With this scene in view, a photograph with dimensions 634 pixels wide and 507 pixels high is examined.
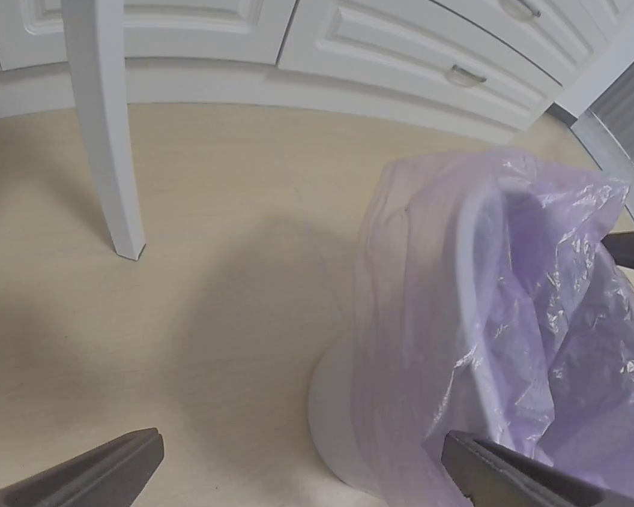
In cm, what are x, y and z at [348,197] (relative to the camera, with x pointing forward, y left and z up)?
(47.7, -4.8, 8.7)

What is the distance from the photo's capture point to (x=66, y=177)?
12.62 inches

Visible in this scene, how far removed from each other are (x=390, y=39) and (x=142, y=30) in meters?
0.380

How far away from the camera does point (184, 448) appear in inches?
9.02

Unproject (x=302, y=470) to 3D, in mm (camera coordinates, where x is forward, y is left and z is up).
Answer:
(254, 13, -205)

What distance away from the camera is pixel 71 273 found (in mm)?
269

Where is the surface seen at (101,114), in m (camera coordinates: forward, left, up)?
(0.162, 0.133, 0.090)

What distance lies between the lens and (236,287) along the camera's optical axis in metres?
0.332

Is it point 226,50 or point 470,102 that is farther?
point 470,102

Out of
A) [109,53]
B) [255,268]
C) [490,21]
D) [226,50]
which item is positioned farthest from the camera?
[490,21]

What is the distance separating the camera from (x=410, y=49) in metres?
0.495

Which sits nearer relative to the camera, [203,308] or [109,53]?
[109,53]

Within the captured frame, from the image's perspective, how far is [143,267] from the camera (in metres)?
0.303

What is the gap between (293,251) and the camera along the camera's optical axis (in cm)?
38.5

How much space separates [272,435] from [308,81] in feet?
1.744

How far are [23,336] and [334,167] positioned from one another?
47.3 centimetres

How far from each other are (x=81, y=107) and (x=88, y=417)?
249 mm

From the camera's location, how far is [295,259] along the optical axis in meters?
0.380

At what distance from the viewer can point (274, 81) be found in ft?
1.599

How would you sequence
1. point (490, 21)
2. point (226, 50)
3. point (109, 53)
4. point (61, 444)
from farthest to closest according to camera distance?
point (490, 21) > point (226, 50) > point (61, 444) > point (109, 53)

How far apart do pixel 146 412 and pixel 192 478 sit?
72mm

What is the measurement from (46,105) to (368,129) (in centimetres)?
56.7

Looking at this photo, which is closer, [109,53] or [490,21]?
[109,53]
